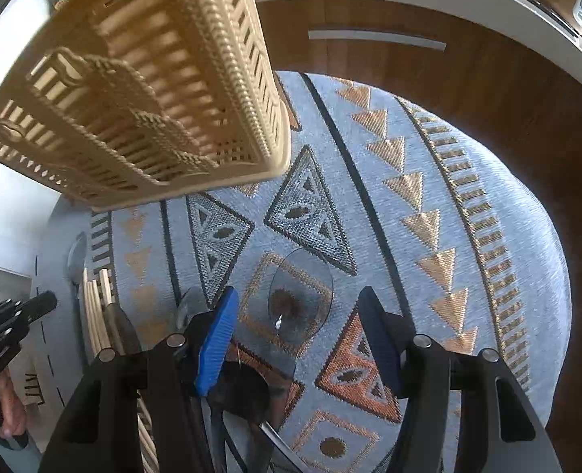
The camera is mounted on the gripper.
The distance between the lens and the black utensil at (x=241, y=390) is 15 centimetres.
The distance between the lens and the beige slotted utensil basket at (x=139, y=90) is 8 centimetres.
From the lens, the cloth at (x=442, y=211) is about 16 centimetres away.
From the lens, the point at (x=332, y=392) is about 14 centimetres away.
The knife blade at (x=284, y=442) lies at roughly 14 centimetres from the camera.
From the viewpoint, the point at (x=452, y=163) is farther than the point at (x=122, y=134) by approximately 7 centimetres.
